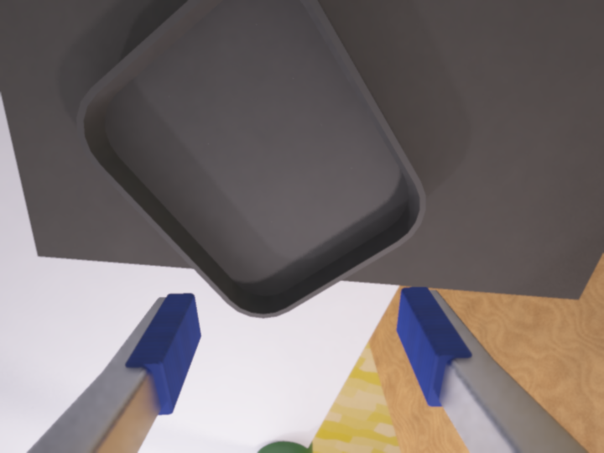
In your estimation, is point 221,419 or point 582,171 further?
point 221,419

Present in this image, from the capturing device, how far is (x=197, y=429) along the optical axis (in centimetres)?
47.0

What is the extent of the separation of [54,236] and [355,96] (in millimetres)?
336

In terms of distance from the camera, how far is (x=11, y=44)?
27.9cm

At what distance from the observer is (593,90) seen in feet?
1.001

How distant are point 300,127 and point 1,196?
1.001 ft

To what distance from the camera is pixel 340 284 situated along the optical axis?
0.382 meters

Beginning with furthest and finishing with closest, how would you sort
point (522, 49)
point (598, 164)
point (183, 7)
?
point (598, 164)
point (522, 49)
point (183, 7)

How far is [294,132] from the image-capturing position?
310mm

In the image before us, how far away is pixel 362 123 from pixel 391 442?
1574mm

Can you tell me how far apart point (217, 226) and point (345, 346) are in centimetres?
21.9

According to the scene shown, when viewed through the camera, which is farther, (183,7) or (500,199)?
(500,199)

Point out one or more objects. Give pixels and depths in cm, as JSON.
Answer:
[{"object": "tray", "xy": [253, 151], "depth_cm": 31.6}]

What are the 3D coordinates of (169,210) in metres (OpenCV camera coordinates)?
(-0.134, -0.016, 0.337)

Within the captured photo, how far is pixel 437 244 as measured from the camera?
0.364 meters

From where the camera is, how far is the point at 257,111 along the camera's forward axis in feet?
0.991

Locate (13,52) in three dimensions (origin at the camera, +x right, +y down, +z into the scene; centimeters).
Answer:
(-24.4, -14.7, 28.1)

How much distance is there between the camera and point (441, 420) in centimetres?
69.5
